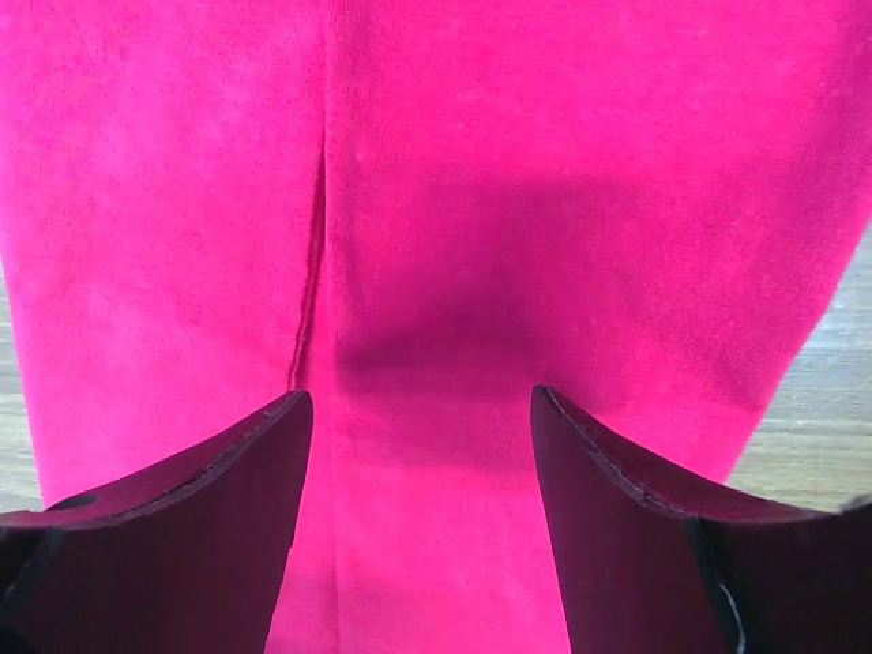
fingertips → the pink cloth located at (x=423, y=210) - 5.1cm
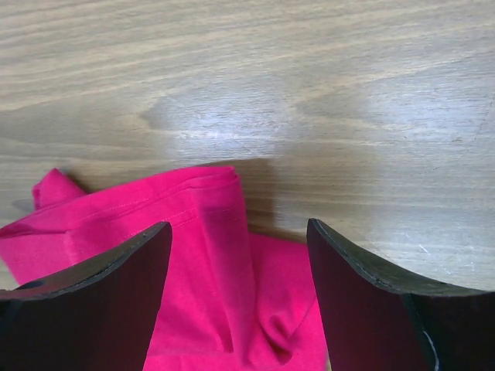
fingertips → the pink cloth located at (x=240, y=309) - 6.5cm
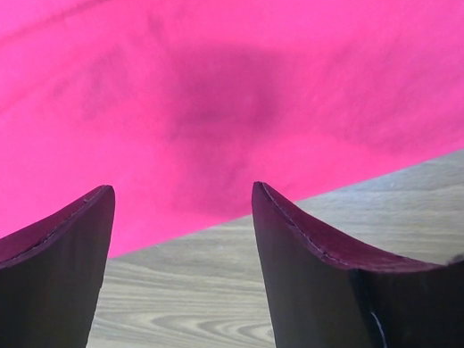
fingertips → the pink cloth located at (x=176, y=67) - 6.7cm
